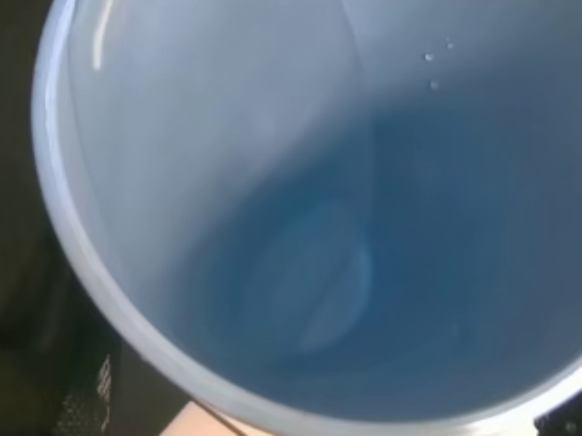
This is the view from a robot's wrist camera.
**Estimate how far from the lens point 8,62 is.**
Around 22.2 cm.

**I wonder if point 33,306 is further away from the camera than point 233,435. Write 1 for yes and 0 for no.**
0

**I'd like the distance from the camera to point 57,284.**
Looks like 8.3 cm.

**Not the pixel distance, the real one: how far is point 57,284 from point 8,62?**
My estimate is 17.3 cm.

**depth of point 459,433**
The camera is 6.2 cm from point 459,433.

